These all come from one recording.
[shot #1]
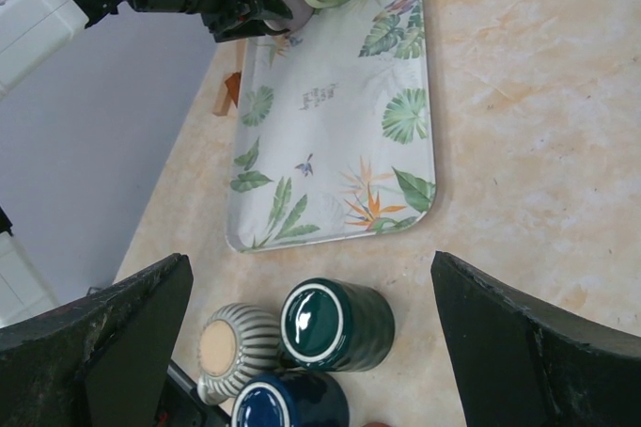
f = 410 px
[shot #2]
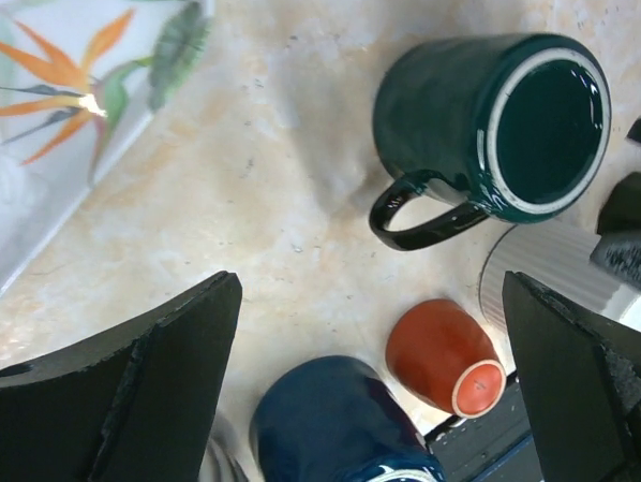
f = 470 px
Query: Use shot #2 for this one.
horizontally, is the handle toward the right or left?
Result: Right.
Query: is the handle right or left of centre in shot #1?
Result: Left.
